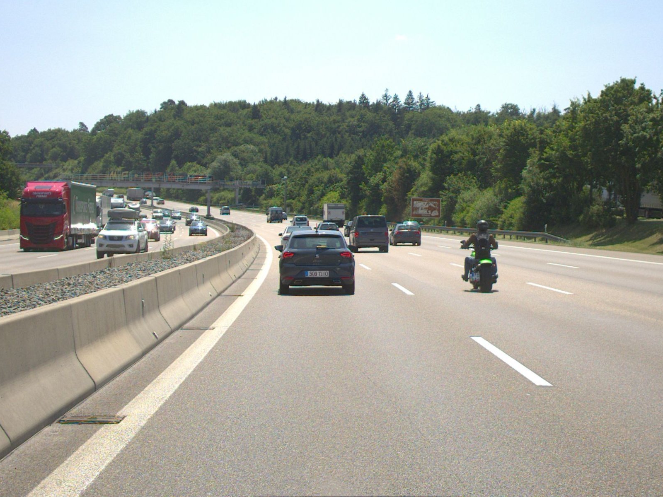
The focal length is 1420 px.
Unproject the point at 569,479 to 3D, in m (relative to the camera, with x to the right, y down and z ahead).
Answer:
(1.44, 1.39, 8.59)

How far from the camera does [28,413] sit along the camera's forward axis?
398 inches

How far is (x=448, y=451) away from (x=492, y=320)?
13.5 meters

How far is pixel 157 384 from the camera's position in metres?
13.8

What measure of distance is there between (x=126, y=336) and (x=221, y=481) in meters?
6.89

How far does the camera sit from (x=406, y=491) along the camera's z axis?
27.1 ft

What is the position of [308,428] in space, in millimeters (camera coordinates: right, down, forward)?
(-180, 1367, 10853)

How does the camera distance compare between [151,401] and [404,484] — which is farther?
[151,401]

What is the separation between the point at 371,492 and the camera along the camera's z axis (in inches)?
323

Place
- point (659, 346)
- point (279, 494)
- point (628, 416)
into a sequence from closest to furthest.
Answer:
point (279, 494), point (628, 416), point (659, 346)

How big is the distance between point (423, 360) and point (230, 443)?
256 inches

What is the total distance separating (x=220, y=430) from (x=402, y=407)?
198cm

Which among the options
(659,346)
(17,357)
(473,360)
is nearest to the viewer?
(17,357)

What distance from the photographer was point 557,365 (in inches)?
617

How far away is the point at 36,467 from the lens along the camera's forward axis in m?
9.08

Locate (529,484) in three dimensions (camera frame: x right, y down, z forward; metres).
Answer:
(1.18, 1.40, 8.46)

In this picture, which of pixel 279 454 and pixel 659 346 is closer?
pixel 279 454

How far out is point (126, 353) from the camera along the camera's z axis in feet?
48.8

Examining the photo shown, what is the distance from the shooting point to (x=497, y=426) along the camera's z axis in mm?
10977

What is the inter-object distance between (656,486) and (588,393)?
468 centimetres

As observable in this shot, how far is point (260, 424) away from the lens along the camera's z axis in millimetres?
11094

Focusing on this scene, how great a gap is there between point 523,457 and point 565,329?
1155 cm
